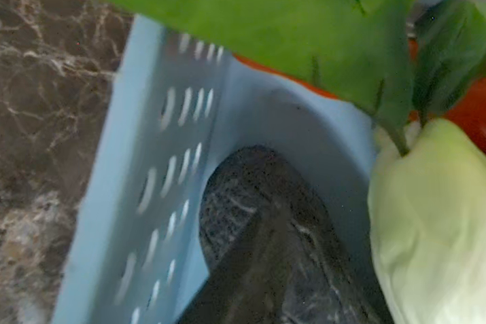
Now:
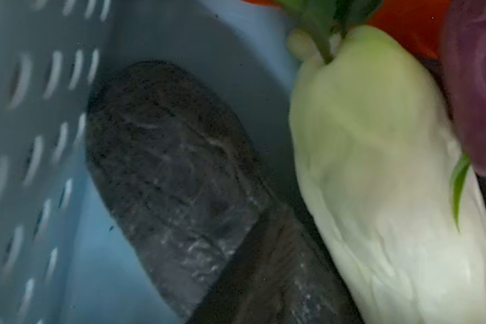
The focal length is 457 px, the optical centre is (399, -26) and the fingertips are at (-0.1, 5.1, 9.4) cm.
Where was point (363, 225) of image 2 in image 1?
[422, 321]
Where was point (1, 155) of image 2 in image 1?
[130, 253]
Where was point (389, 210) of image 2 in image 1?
[448, 312]
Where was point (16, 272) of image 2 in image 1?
out of view
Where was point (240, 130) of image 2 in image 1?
[325, 218]
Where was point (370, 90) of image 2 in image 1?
[439, 188]
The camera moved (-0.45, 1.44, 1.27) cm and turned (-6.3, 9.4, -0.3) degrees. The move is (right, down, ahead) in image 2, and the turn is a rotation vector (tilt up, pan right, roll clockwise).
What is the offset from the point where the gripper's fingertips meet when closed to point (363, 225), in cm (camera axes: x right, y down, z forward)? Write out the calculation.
Same point in image 1: (422, 321)
Lens distortion: small, but non-square pixels can throw off triangulation
Depth ≈ 10.4 cm
Right of the camera ≈ -0.8 cm
Down from the camera ≈ 5.3 cm
From the fingertips = (right, down, depth) - fingertips = (-0.8, 5.3, 10.4) - (-0.1, 5.1, 9.4) = (-0.7, 0.2, 1.0) cm
Between the fingers? maybe
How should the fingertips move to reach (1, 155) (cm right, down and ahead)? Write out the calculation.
Same point in image 1: (130, 253)
Lens distortion: small, but non-square pixels can throw off triangulation
Depth ≈ 7.5 cm
Right of the camera ≈ -6.5 cm
Down from the camera ≈ 2.8 cm
From the fingertips = (right, down, depth) - fingertips = (-6.5, 2.8, 7.5) - (-0.1, 5.1, 9.4) = (-6.4, -2.3, -1.9) cm
Between the fingers? no
